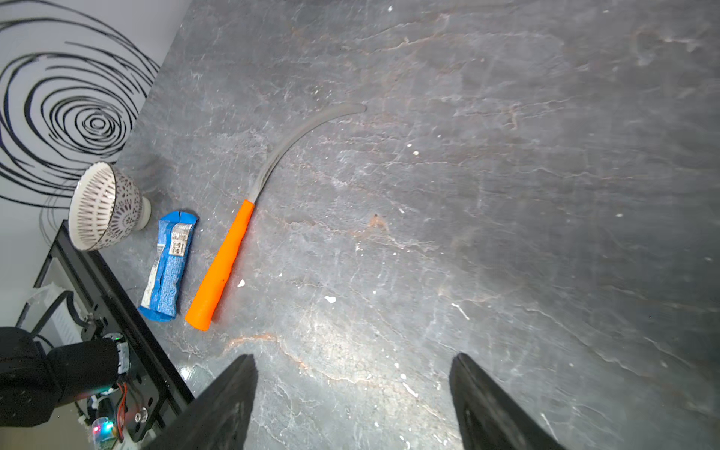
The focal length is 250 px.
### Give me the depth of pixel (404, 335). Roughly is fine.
21cm

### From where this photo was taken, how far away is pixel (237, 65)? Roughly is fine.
35cm

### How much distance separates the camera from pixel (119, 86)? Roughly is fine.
46cm

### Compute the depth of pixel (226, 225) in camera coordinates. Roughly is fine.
31cm

